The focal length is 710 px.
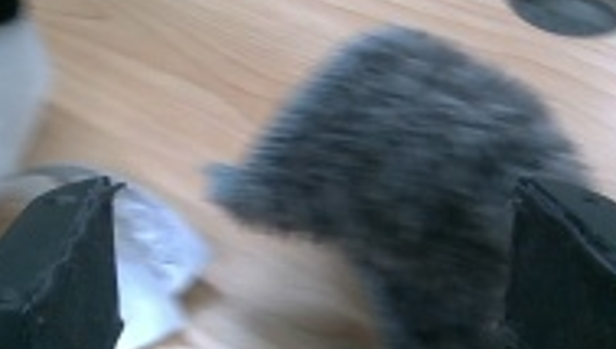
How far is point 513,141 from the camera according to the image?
127 millimetres

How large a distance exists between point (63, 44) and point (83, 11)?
20 mm

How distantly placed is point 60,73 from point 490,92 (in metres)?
0.182

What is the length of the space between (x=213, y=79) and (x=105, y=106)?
0.130 feet

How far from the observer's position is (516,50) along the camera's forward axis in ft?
0.847

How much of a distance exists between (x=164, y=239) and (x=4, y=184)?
0.050 metres

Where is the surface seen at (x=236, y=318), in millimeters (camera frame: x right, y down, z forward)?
(-20, 40, 197)

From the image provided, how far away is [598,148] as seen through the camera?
23.0 centimetres

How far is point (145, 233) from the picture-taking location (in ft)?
0.694

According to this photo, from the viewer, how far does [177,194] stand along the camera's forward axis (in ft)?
0.736

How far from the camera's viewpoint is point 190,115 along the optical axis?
0.244 metres

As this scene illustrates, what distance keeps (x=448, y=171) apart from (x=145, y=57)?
16.2 cm

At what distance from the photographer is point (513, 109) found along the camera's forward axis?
5.06 inches

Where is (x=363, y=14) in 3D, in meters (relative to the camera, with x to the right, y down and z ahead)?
(0.020, -0.061, 0.273)

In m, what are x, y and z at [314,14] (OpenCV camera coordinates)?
(0.002, -0.061, 0.274)

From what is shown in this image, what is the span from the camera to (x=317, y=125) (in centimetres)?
14.5

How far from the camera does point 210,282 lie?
0.204 metres

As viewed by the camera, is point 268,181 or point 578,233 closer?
point 578,233

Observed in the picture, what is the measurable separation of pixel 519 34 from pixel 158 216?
0.146 meters
